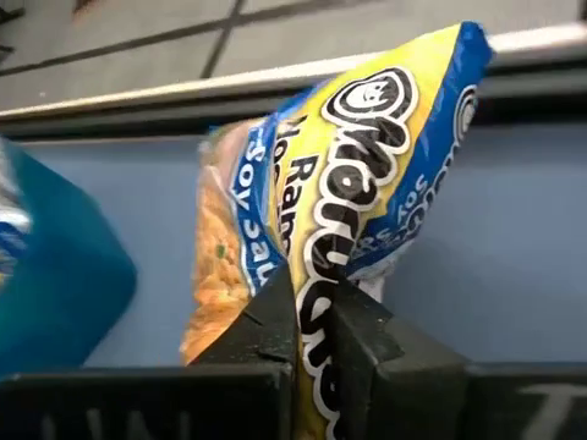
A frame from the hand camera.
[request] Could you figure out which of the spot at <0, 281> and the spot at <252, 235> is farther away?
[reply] The more distant is the spot at <0, 281>.
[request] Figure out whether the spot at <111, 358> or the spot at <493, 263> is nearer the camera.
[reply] It looks like the spot at <493, 263> is nearer.
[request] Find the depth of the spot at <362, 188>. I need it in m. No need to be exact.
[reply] About 0.08 m from the camera.
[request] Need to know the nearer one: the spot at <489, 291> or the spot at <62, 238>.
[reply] The nearer one is the spot at <489, 291>.
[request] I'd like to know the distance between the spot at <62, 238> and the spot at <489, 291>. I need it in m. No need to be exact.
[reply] Looks like 0.17 m.
